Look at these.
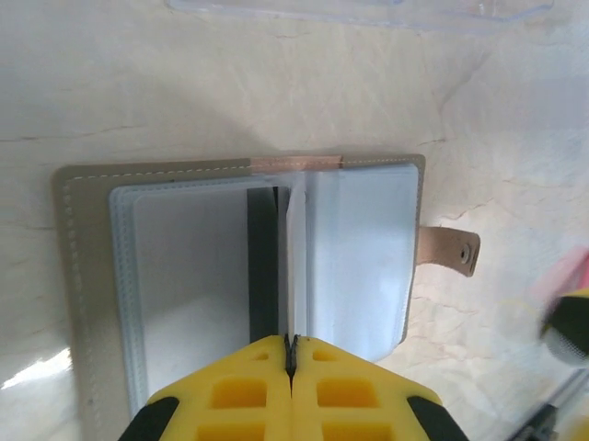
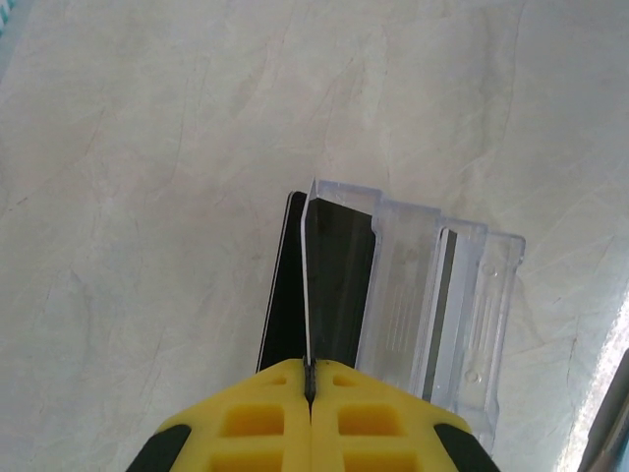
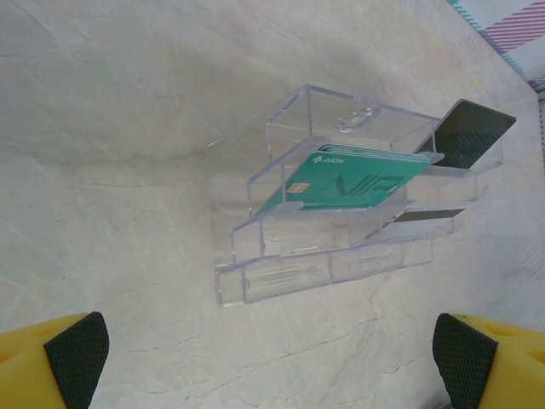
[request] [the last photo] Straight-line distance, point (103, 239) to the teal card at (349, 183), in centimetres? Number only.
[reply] 13.4
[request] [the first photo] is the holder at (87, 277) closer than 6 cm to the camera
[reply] No
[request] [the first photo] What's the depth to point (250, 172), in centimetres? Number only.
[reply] 12.7
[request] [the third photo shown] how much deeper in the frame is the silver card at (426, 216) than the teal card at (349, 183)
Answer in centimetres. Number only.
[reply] 6.6
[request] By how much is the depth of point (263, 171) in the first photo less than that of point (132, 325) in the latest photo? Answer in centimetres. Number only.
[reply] 4.7
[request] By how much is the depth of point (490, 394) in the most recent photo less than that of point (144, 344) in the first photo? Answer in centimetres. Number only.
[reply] 4.3
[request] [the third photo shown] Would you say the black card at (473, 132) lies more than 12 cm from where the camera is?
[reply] Yes
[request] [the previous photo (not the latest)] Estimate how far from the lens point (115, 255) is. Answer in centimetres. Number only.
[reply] 26.1
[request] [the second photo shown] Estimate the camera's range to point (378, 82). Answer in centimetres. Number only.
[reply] 24.0
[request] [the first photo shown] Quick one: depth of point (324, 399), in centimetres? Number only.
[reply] 7.0
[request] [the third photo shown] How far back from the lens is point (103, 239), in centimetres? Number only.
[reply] 17.6
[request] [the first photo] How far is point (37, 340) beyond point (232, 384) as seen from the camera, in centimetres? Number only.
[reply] 2.6
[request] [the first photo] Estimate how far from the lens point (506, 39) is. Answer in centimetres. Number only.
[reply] 22.7
